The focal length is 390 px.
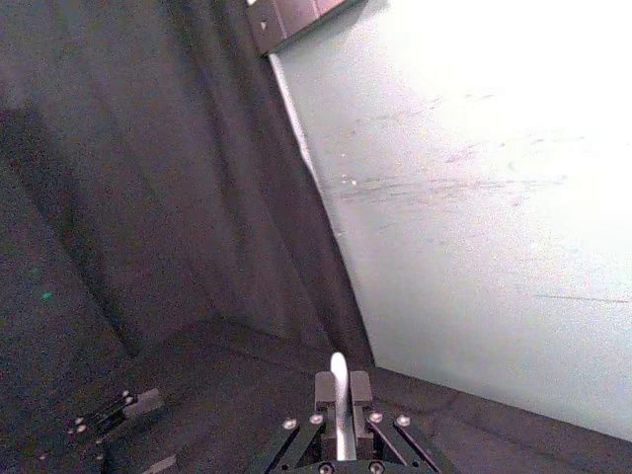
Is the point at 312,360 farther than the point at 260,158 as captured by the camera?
No

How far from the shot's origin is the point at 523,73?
0.517 m

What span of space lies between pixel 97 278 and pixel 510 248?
0.735m

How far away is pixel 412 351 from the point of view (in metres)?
0.882

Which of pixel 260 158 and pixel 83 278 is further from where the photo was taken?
pixel 260 158

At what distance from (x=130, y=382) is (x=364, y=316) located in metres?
0.519

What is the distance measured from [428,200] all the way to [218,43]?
50.2 centimetres

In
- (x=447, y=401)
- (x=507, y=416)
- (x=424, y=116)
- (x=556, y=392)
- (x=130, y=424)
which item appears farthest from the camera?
(x=556, y=392)

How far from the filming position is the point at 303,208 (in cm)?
84.6

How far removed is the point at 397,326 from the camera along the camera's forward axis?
881 millimetres

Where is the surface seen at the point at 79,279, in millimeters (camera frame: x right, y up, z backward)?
(-430, -77, -703)

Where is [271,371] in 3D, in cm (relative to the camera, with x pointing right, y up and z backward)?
(-6.5, -19.6, -56.5)

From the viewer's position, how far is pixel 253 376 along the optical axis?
57.0 centimetres

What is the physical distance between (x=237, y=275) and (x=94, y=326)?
29.0 centimetres

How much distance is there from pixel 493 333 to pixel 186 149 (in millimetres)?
687

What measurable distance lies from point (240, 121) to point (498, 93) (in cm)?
48.0

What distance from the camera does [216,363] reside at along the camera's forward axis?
0.640 metres

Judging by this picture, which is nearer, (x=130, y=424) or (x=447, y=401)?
(x=447, y=401)

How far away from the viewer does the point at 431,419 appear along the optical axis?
1.284ft

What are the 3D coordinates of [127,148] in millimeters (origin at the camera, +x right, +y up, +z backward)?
(-352, 167, -726)

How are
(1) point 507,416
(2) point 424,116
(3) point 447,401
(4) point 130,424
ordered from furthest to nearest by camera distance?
(2) point 424,116 → (4) point 130,424 → (3) point 447,401 → (1) point 507,416

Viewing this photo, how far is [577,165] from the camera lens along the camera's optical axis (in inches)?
20.47

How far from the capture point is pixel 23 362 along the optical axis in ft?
2.146
